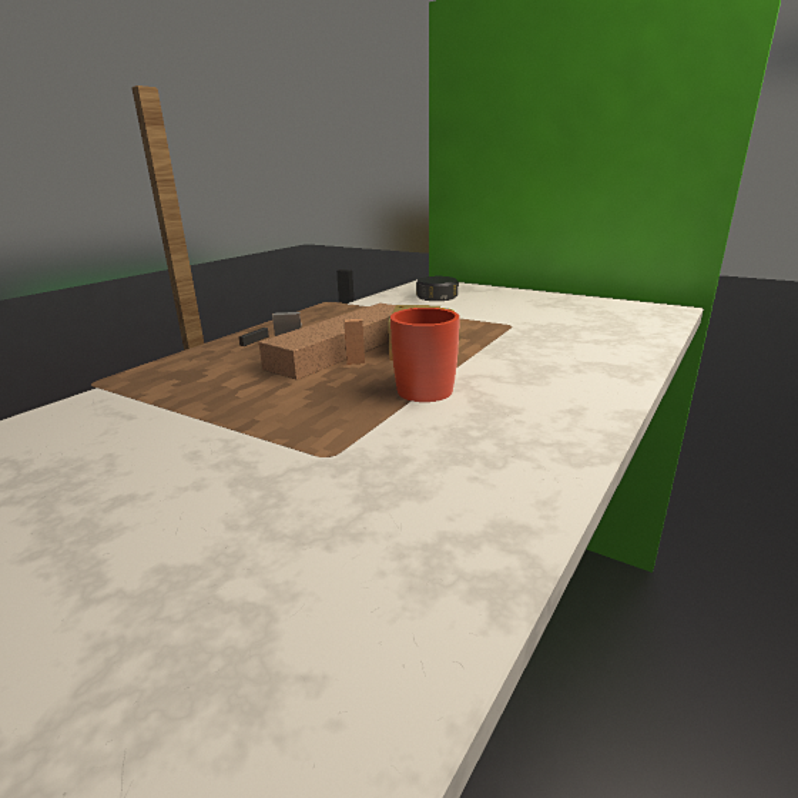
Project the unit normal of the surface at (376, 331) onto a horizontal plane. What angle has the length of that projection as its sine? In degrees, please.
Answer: 90
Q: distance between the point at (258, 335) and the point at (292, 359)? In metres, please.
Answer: 0.19
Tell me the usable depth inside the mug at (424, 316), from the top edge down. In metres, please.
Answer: 0.09
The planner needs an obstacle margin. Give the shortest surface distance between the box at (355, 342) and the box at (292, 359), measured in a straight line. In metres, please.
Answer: 0.01
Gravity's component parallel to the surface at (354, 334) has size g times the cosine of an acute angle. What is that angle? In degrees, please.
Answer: 0
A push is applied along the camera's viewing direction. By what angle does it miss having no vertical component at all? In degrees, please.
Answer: 24
